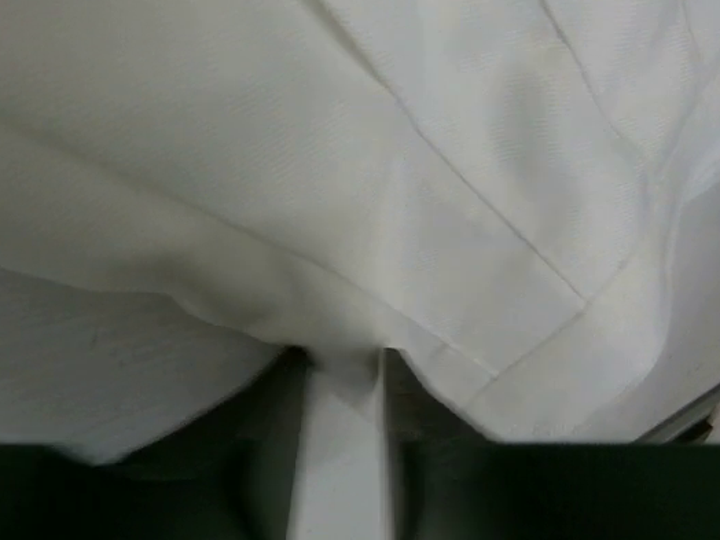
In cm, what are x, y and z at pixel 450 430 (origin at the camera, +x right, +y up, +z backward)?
(1.5, -2.6, -8.7)

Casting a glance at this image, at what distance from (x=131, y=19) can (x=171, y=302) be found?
55mm

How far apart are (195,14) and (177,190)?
0.099ft

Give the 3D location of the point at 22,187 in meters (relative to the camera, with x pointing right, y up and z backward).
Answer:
(-0.054, 0.013, -0.086)

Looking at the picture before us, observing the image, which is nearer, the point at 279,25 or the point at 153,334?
the point at 279,25

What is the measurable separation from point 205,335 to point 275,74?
0.059 meters

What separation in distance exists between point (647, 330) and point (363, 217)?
0.209m

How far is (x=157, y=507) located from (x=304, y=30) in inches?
3.26

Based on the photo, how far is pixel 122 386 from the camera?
0.401 ft

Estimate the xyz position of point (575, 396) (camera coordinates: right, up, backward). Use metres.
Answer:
(0.107, -0.063, -0.265)

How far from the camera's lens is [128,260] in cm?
10.0

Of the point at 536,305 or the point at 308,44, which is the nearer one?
the point at 308,44

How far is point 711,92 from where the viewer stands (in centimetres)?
18.9

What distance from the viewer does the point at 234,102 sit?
9.8 centimetres

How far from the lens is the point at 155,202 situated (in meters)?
0.099

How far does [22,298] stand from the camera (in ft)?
0.326

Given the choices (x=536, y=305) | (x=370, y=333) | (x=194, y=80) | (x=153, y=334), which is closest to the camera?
(x=194, y=80)

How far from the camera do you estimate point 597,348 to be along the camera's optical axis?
0.247 meters

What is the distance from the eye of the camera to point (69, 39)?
0.262ft

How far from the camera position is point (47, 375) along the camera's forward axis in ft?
0.367

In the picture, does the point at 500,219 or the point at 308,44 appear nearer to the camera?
the point at 308,44

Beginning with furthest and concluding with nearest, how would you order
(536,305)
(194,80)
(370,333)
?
(536,305) → (370,333) → (194,80)

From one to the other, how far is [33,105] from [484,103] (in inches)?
3.73
